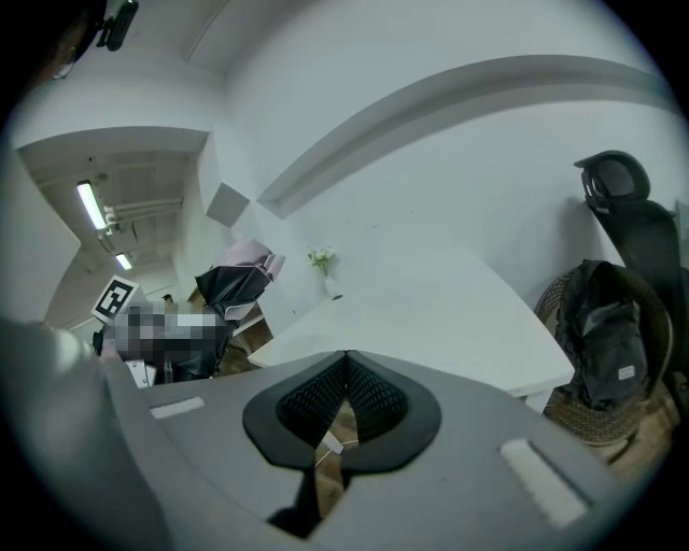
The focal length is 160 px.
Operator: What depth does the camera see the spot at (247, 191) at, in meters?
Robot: 0.840m
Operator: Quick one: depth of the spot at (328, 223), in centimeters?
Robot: 86.2cm
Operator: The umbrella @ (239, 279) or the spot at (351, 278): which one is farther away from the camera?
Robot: the spot at (351, 278)
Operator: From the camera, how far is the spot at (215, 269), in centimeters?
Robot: 18.9cm
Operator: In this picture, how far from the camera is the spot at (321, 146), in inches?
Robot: 25.0in
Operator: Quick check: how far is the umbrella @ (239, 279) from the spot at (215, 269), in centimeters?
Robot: 3.6cm
